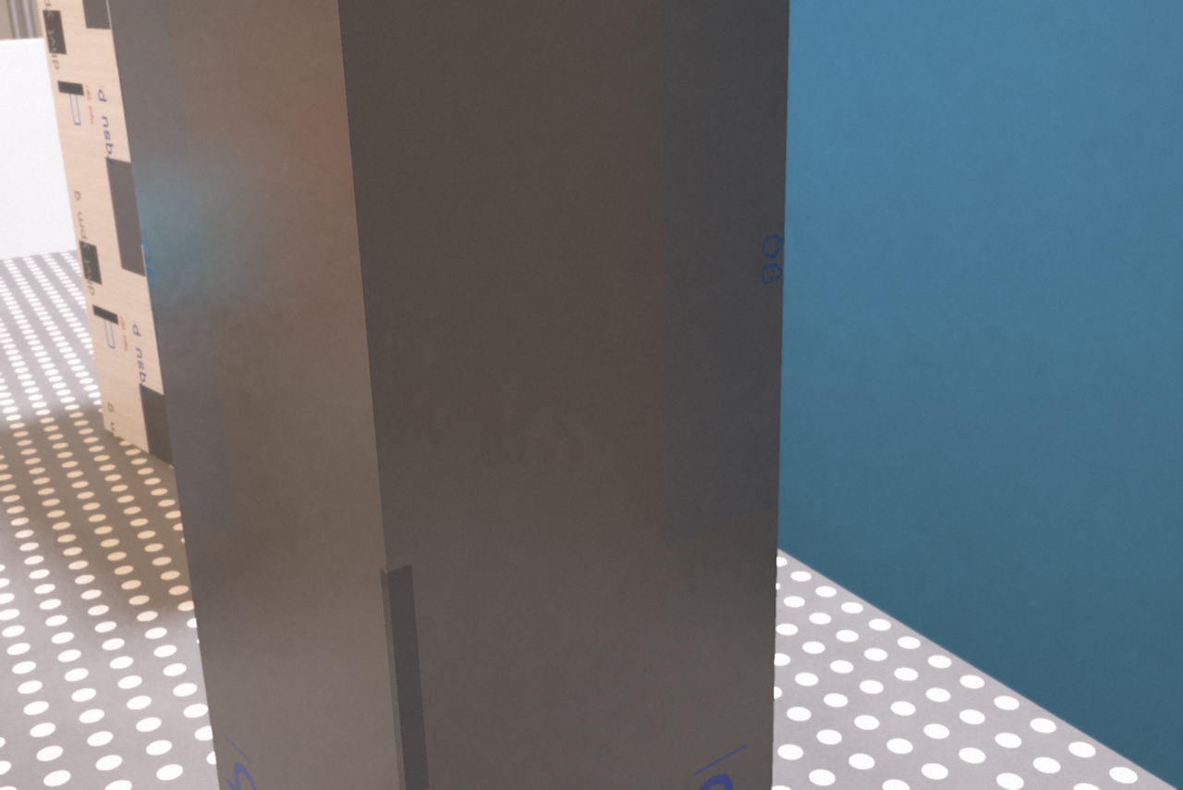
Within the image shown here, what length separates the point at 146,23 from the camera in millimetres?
182

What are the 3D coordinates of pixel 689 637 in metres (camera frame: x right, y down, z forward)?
(0.015, 0.038, 0.203)

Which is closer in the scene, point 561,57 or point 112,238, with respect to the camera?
point 561,57

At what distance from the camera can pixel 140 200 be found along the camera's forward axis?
0.199 meters

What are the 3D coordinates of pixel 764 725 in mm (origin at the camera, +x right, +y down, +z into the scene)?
(30, 56, 221)

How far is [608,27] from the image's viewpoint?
0.540 ft

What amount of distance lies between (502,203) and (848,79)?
0.401 meters

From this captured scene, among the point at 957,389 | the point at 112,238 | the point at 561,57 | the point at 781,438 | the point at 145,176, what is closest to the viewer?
the point at 561,57

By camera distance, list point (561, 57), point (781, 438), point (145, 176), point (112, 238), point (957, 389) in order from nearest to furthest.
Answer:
point (561, 57) → point (145, 176) → point (112, 238) → point (957, 389) → point (781, 438)

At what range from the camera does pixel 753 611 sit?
21.2cm

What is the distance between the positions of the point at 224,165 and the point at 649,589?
8.6cm

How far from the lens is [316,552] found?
0.584ft

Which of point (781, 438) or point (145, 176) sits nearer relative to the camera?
point (145, 176)

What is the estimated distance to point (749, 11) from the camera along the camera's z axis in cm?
18.0

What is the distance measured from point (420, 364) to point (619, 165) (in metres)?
0.038

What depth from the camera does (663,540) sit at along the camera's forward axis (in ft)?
0.636

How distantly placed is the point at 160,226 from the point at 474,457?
0.066 metres

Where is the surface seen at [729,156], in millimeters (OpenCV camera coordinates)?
(20, -34, 184)

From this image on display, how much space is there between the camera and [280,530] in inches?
7.32

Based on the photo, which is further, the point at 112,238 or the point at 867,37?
the point at 867,37

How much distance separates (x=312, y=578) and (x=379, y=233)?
2.19 inches

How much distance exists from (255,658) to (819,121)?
0.408 metres

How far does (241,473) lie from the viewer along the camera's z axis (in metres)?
0.192
